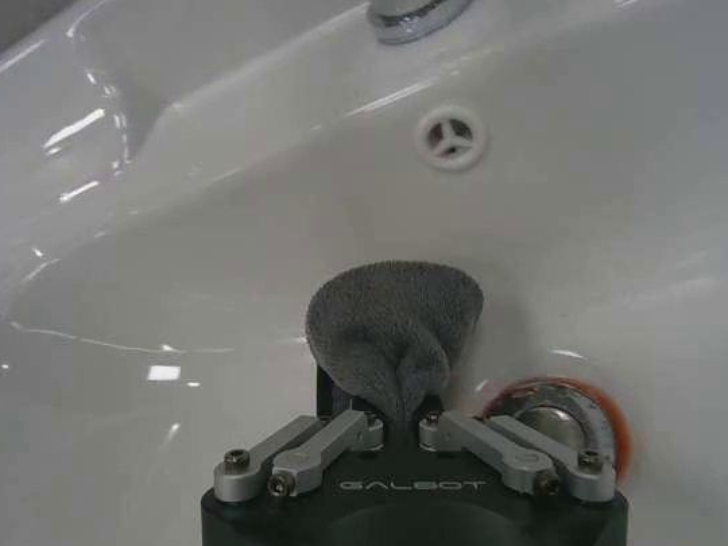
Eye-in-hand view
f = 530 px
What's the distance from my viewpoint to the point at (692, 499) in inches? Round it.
8
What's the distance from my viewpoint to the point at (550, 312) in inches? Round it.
10
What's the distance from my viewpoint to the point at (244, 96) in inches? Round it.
12
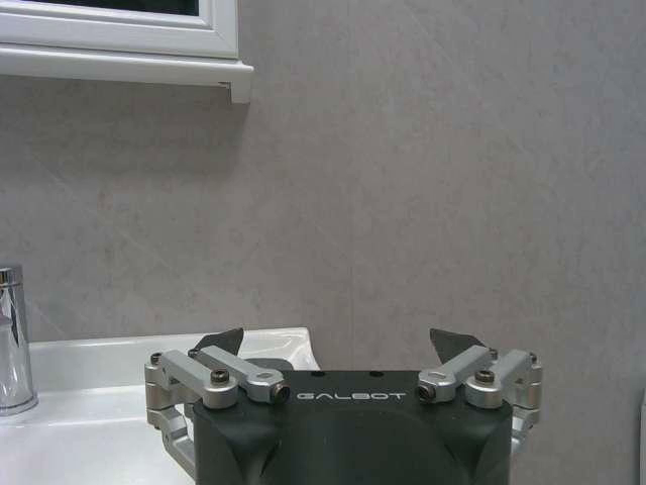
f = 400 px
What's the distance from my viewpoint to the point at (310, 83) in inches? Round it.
25
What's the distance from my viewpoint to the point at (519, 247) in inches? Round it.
29
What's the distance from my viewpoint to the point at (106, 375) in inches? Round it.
23
